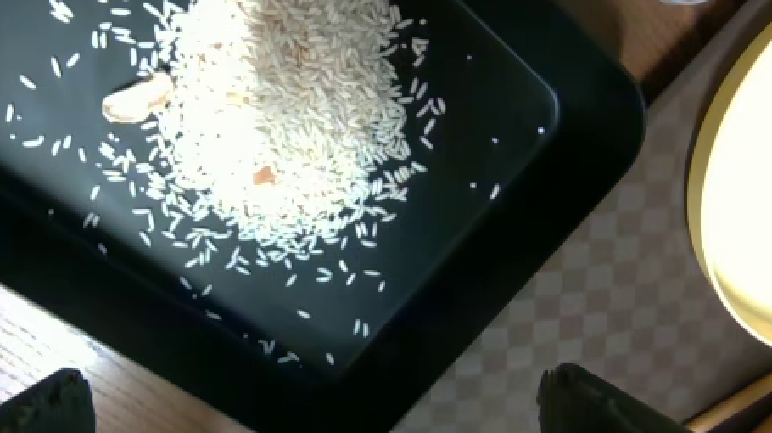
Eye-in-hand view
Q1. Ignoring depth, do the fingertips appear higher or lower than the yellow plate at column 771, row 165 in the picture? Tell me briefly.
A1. The fingertips are lower in the picture.

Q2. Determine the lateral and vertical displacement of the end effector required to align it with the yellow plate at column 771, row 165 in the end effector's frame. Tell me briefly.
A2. It's 20.6cm right and 2.1cm down.

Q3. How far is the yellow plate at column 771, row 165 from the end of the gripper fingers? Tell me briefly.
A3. Straight-line range from the fingertips to the yellow plate: 25.9cm.

